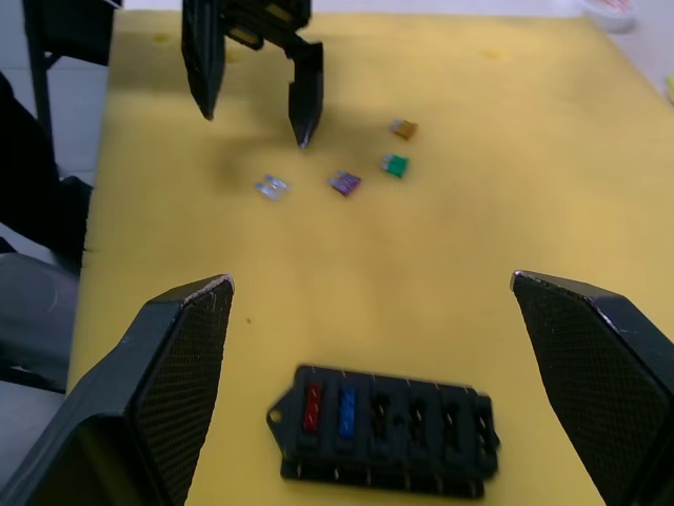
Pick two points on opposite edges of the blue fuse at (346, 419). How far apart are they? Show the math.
Real size ≈ 2.0 cm
Opposite edges: (346, 438), (348, 389)
Size in the image = √((348 − 346)² + (438 − 389)²) = 49 px
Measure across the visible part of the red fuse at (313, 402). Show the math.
Real size ≈ 2.0 cm
Opposite edges: (310, 432), (315, 384)
Size in the image = √((315 − 310)² + (432 − 384)²) = 48 px
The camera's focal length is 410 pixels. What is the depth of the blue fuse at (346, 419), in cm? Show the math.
Distance from the camera = focal length × real size / size in the image = 410 × 2.0 / 49 = 16.7 cm
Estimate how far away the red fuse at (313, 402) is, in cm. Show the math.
Distance from the camera = focal length × real size / size in the image = 410 × 2.0 / 48 = 17.1 cm
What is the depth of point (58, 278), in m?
0.403
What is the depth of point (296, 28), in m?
0.273
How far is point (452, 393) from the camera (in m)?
0.185
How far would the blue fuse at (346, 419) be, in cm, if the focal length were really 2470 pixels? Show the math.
Distance from the camera = focal length × real size / size in the image = 2470 × 2.0 / 49 = 100.8 cm
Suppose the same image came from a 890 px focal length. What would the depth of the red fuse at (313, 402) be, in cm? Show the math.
Distance from the camera = focal length × real size / size in the image = 890 × 2.0 / 48 = 37.1 cm
